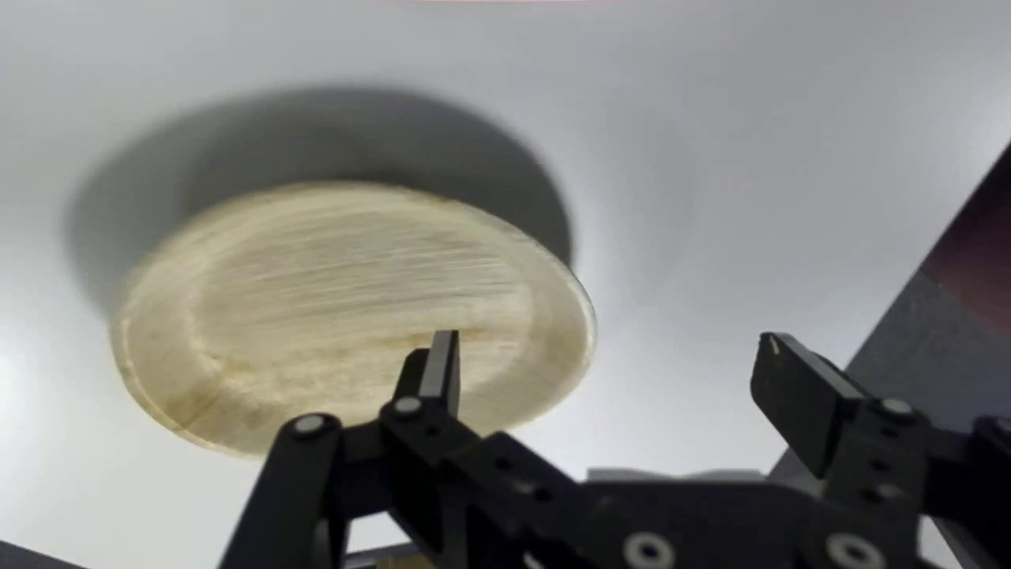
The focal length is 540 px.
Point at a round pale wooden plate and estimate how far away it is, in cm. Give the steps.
Pixel: (310, 279)
Endpoints: (112, 337), (582, 289)
Span in the image = sqrt((582 - 112)**2 + (337 - 289)**2) = 472 px
Actual span ~ 22.9 cm
Depth = focal length * actual span / span in the image = 540 * 22.9 / 472 = 26.2 cm
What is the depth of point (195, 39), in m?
0.187
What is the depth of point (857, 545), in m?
0.071
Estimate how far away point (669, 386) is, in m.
0.430
